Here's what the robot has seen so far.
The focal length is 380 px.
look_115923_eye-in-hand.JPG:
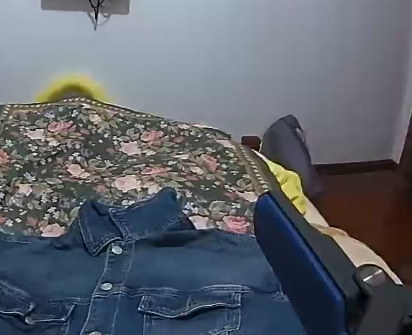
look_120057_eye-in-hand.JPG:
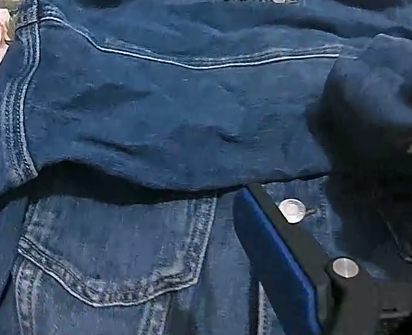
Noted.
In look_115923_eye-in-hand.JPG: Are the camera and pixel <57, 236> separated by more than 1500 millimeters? Nope.
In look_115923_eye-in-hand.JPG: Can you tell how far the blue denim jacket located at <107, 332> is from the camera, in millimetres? 450
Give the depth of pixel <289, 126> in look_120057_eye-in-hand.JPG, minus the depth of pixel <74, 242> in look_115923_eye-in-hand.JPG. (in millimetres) -377
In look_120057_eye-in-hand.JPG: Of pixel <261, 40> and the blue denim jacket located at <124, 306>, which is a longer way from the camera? pixel <261, 40>
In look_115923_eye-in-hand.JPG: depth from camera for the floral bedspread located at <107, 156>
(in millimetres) 967
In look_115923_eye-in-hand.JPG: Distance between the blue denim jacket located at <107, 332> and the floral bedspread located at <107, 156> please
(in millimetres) 589
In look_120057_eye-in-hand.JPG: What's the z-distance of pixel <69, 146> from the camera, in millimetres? 201
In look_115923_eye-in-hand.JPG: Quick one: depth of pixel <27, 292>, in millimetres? 512
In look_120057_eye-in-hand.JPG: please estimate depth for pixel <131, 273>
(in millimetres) 205
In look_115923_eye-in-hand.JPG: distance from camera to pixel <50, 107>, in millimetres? 1039
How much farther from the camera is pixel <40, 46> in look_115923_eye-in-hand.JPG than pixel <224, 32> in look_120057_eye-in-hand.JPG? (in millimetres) 1303
